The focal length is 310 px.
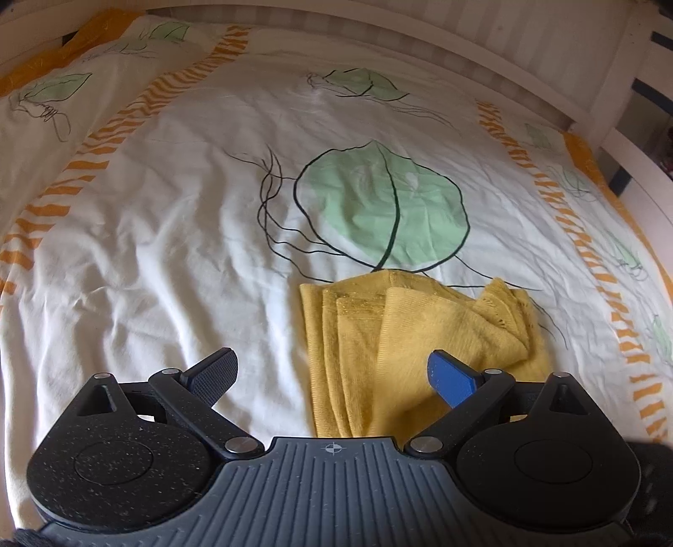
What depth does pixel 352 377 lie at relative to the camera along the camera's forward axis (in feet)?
0.71

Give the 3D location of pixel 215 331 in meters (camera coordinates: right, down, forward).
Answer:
(-0.088, 0.038, 0.221)

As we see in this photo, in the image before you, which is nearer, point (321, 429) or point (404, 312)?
point (321, 429)

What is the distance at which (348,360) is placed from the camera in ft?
0.73

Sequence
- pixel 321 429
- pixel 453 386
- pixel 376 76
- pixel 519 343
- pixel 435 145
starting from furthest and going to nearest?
pixel 376 76 > pixel 435 145 > pixel 519 343 > pixel 321 429 > pixel 453 386

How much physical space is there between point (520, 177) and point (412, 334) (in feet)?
1.82

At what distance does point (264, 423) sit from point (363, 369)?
0.08 m

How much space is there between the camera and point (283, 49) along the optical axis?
0.75 metres

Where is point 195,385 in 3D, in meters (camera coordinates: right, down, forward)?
(-0.047, 0.036, 0.096)

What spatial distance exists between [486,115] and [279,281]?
3.109 feet

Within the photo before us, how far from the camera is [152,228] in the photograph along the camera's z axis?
26.5 centimetres

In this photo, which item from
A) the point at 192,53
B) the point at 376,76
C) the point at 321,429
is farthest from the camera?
the point at 376,76

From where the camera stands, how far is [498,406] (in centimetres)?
7.7

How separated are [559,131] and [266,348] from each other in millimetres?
1320

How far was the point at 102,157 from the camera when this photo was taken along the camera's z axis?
1.033 ft

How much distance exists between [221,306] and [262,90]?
20.58 inches

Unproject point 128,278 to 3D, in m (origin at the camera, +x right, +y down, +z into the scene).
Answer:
(-0.174, -0.002, 0.226)

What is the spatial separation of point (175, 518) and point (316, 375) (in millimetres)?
177

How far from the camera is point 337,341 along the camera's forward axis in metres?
0.23

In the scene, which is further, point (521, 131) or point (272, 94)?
point (521, 131)

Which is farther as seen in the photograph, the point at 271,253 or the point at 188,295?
the point at 271,253

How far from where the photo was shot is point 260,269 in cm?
26.7

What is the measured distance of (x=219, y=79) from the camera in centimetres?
55.1
